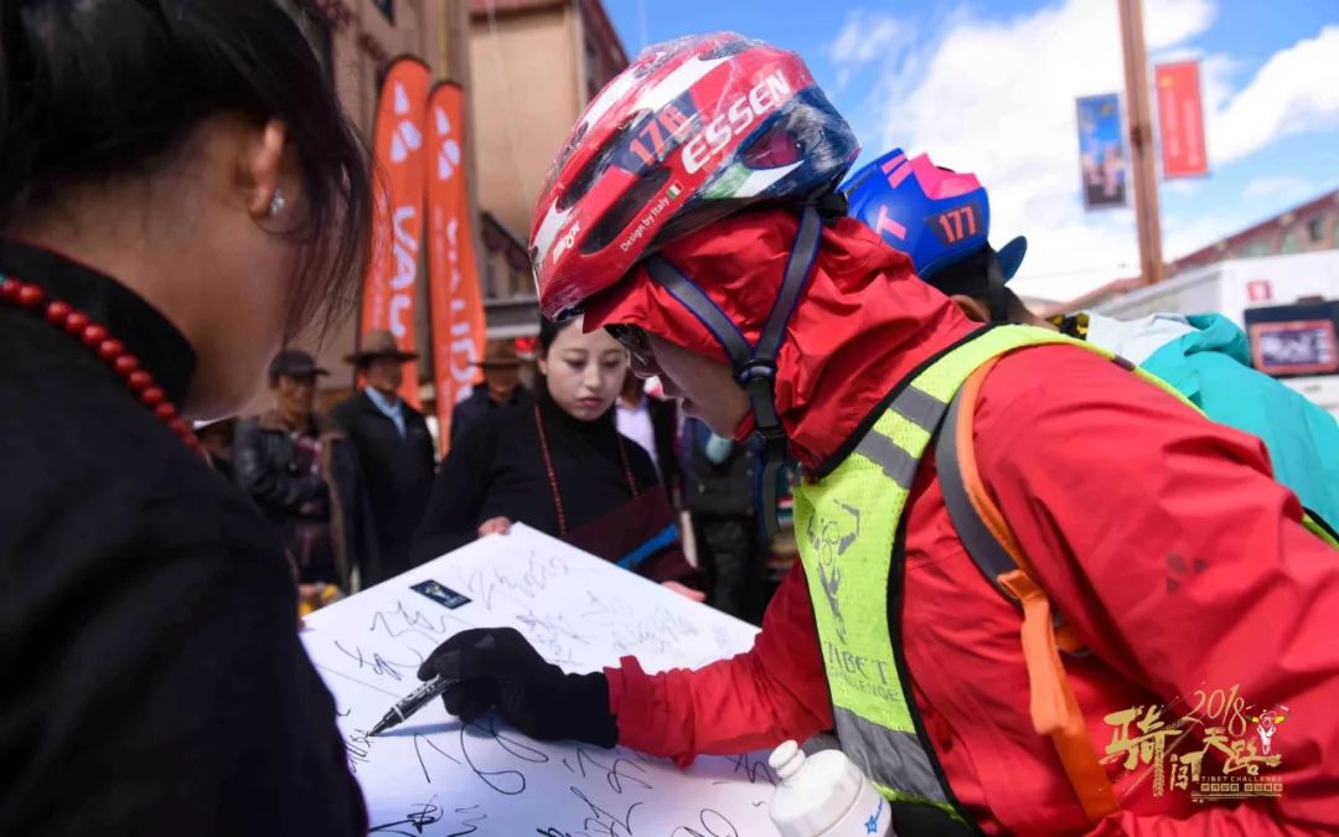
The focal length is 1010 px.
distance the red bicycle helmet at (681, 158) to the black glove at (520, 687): 20.8in
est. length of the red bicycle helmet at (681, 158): 12.0in
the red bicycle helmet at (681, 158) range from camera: 35.9in
